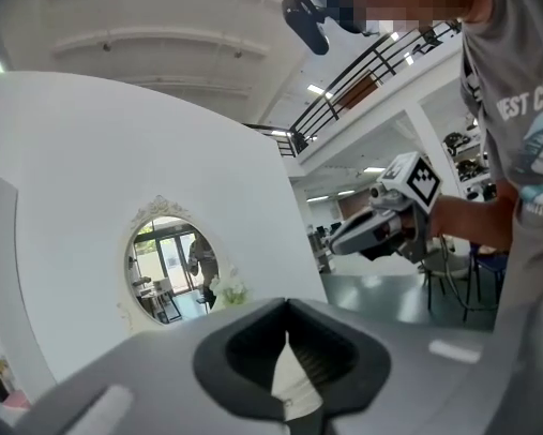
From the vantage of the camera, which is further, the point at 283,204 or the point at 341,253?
the point at 283,204

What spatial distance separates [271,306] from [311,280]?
46.26 inches

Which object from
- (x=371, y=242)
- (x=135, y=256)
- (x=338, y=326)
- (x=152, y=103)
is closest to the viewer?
(x=338, y=326)

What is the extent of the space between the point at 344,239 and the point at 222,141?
108.3cm

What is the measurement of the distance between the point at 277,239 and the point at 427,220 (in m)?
0.937

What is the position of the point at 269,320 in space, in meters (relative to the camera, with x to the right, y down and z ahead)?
(-0.002, 0.062, 0.088)

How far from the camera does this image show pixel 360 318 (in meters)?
0.068

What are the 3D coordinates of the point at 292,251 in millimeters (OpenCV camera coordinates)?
(152, 241, 1126)

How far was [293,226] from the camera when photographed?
1191mm

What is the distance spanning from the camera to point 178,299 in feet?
2.428

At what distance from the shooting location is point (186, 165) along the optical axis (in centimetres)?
86.5

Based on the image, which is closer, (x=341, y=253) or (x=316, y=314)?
(x=316, y=314)

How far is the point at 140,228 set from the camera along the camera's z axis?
0.689 metres

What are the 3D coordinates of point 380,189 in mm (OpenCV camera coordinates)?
(170, -45, 221)

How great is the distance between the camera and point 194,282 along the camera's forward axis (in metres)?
0.798

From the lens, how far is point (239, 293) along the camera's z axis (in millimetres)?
805

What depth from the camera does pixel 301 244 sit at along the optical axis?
1186mm

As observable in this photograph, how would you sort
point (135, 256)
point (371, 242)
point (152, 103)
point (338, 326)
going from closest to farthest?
point (338, 326) → point (371, 242) → point (135, 256) → point (152, 103)

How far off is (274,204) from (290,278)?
0.528 m

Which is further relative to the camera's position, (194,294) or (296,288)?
(296,288)

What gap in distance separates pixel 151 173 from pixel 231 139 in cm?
57.9

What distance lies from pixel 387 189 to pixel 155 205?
92.3 cm

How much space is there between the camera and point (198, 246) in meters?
0.844
